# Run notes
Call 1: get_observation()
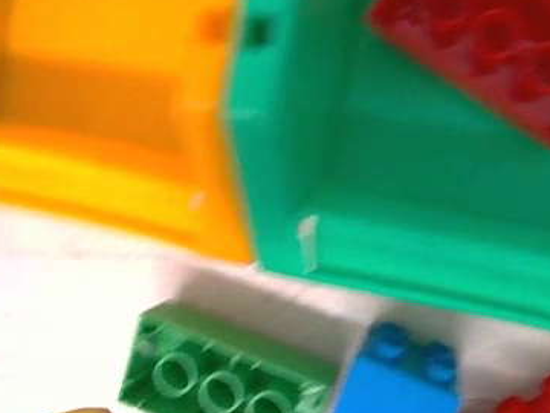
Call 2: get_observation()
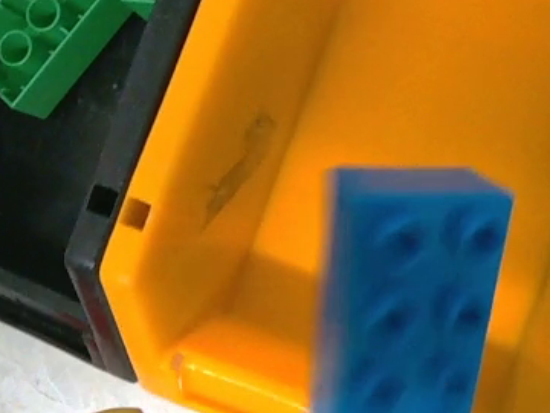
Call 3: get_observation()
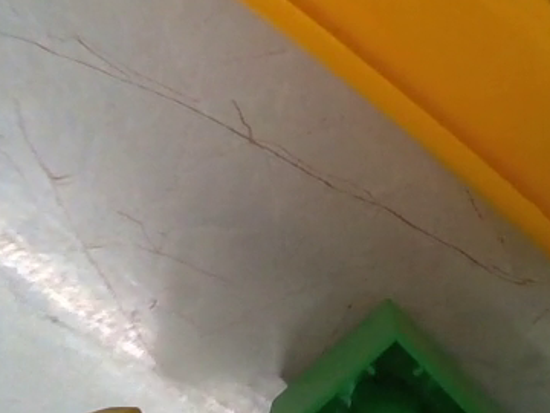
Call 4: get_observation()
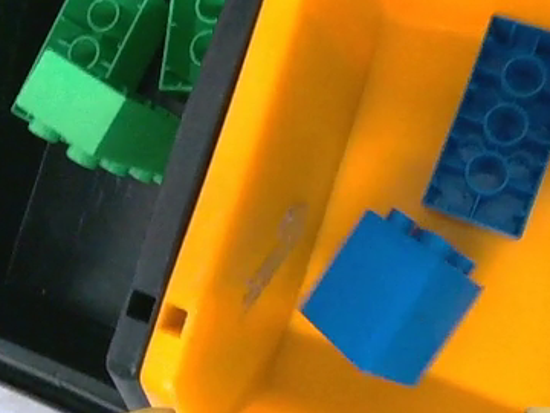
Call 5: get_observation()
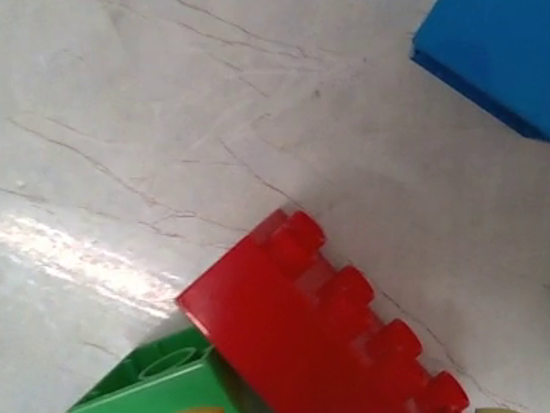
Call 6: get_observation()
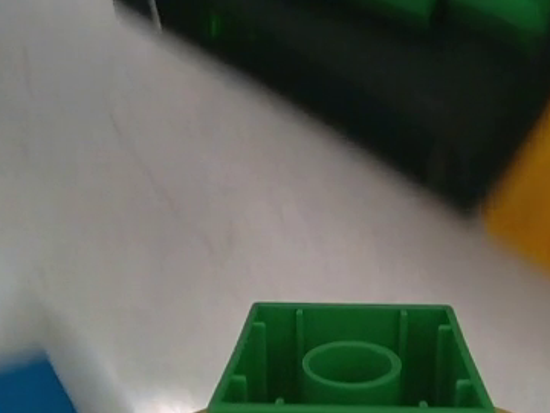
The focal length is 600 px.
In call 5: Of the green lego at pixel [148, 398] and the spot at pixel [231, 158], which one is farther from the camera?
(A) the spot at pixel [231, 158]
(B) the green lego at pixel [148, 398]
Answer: A
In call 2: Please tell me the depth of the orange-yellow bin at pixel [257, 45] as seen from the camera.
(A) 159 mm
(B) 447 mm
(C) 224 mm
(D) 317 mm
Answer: A
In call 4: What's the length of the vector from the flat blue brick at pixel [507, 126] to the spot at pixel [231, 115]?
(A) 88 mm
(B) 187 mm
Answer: A
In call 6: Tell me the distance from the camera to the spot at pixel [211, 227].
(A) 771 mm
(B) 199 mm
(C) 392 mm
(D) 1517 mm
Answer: B
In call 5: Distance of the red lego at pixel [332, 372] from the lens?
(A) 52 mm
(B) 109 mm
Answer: B
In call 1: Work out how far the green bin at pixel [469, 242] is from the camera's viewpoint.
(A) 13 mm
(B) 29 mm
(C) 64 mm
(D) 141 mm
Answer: D
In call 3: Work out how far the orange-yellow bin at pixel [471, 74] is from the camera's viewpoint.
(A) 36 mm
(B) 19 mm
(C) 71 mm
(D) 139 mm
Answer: C
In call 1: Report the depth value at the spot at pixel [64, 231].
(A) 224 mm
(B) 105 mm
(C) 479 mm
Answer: A
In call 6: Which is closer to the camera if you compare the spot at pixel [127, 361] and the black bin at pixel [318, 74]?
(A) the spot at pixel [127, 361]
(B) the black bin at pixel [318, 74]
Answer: B
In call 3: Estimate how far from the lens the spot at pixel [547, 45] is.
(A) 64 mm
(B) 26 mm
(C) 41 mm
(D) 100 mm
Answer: A
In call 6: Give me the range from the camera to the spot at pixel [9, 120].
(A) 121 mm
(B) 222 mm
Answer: B
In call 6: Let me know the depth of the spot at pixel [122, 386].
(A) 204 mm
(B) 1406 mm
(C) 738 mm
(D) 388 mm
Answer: A
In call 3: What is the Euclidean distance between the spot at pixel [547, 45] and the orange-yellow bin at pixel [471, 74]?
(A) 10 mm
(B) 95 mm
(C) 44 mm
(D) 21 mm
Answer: A
